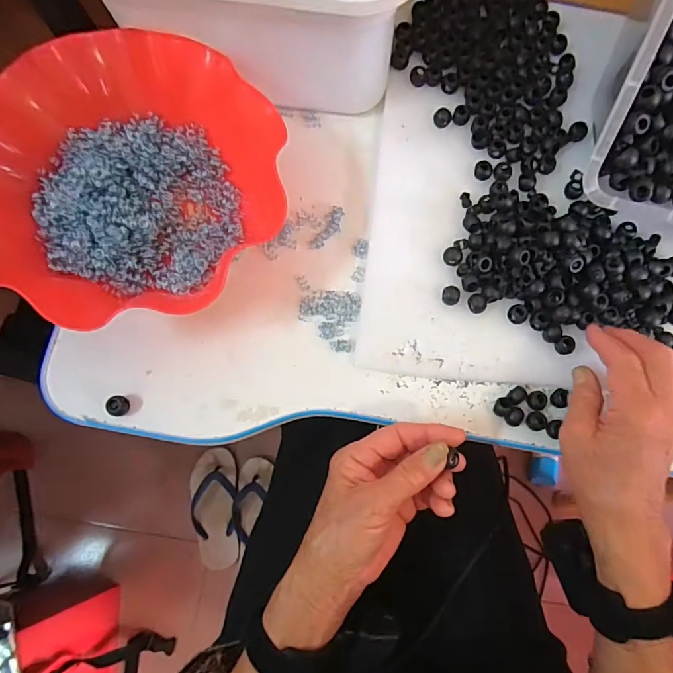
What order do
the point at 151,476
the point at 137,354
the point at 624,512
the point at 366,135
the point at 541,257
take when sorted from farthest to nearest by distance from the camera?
the point at 151,476, the point at 366,135, the point at 137,354, the point at 541,257, the point at 624,512

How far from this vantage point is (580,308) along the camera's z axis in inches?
13.53

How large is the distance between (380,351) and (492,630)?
255 millimetres

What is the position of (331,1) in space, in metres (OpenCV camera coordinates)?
(0.001, -0.224, 0.334)

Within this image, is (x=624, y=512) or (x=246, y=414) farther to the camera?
(x=246, y=414)

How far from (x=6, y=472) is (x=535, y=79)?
3.766 ft

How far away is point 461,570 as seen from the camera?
0.365m

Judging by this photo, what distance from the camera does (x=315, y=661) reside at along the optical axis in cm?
28.7

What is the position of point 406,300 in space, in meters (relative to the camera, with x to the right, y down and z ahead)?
(0.060, -0.027, 0.368)

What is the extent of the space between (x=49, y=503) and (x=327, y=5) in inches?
44.32

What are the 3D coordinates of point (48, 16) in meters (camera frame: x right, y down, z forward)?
(-0.283, -0.316, 0.531)

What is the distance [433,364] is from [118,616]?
0.933 meters

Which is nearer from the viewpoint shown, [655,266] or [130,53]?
[655,266]

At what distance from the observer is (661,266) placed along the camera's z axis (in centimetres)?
34.0

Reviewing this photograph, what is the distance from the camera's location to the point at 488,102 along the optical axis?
1.335 ft

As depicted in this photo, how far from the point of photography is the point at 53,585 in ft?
3.020

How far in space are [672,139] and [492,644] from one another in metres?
0.414

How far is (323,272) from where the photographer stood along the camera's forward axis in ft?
1.266

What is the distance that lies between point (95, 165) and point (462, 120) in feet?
0.994

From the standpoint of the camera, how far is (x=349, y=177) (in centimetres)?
41.3

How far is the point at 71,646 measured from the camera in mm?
813

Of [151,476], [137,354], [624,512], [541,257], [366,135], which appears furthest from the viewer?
[151,476]
